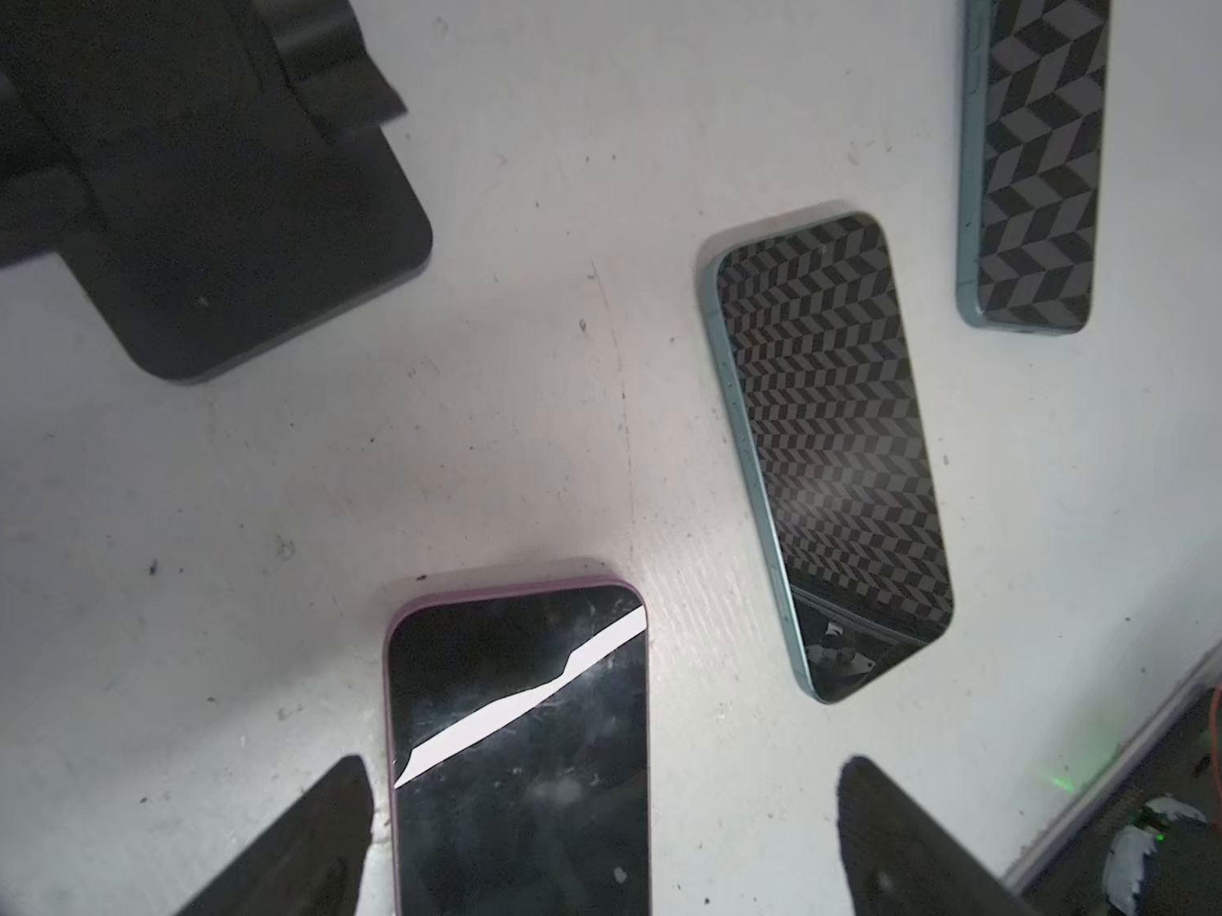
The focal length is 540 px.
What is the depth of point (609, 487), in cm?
16.3
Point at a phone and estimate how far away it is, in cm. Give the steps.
Pixel: (514, 668)
Opposite edges: (389, 748), (647, 745)
Size in the image = √((647 − 389)² + (748 − 745)²) = 258 px
Actual size ≈ 7.2 cm
Depth = focal length × actual size / size in the image = 540 × 7.2 / 258 = 15.1 cm
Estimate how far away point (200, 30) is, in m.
0.086
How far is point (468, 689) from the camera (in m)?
0.143
